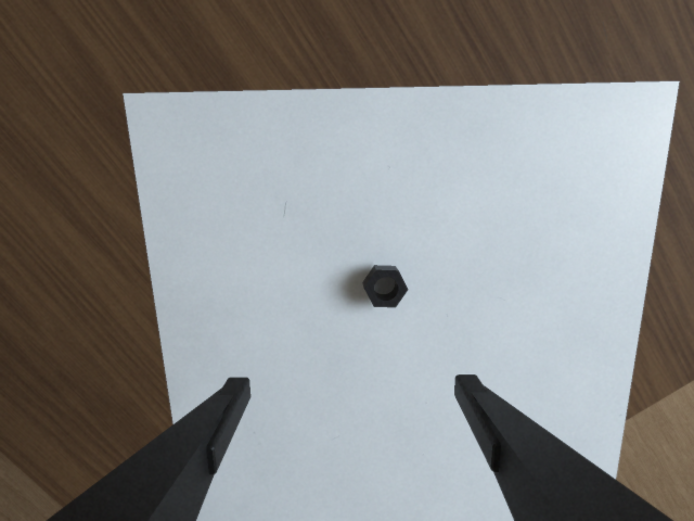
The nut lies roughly 11.6 cm from the fingertips.
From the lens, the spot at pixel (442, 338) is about 27.0 cm away.
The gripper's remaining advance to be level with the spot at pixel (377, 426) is 12.3 cm.
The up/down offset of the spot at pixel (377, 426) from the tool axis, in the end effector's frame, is 10.6 cm down.
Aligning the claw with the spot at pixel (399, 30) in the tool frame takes 2.9 cm right and 16.5 cm up.
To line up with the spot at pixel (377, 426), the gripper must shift right.
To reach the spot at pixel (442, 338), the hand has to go right.
